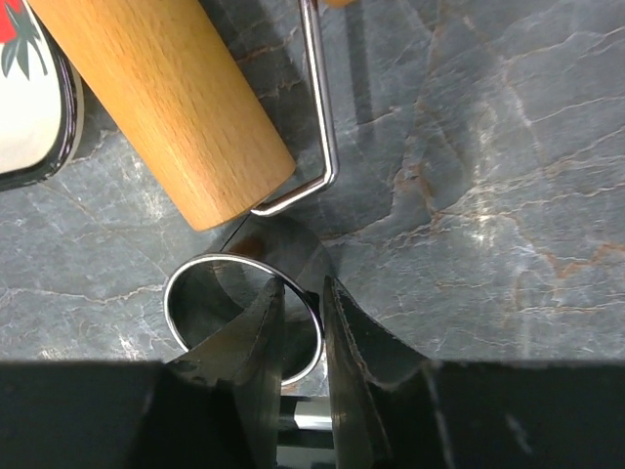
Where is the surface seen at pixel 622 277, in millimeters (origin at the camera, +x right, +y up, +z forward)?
(106, -15, 143)

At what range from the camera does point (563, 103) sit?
0.401 ft

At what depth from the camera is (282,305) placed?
12.0cm

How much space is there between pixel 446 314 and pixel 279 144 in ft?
0.31

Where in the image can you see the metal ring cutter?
(189,283)

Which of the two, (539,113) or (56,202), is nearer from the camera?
(539,113)

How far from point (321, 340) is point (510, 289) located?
0.237ft

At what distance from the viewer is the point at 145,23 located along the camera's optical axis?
4.21 inches

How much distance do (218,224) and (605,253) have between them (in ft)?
0.42

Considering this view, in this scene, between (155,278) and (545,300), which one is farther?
(155,278)

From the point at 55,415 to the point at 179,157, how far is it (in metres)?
0.10

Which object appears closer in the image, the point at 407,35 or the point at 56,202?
the point at 407,35

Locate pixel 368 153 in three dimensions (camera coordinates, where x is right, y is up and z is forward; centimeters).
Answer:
(1.9, 2.7, 14.3)

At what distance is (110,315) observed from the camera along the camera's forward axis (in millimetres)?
217

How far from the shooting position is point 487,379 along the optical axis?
3.3 cm

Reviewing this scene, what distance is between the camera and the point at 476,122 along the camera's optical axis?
13.1cm

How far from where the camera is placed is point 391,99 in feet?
0.44

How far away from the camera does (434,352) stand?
7.02 inches
